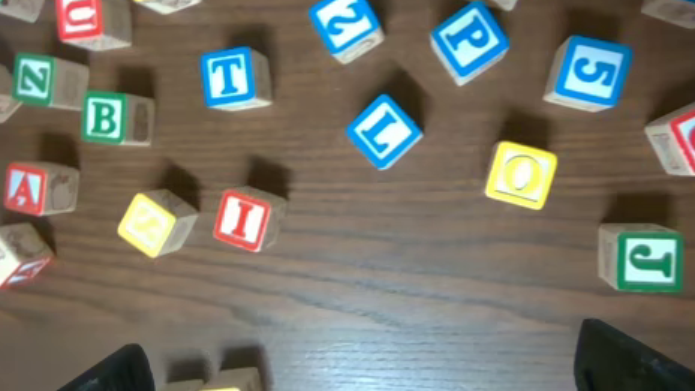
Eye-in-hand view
Scanning this photo from top to bottom, which do you reach first, the blue-lettered cube @ 590,63 or the yellow-faced cube @ 524,164?
the blue-lettered cube
Would a gripper nudging the yellow-faced cube @ 524,164 straight to the image's vertical midline push it left or right?
left
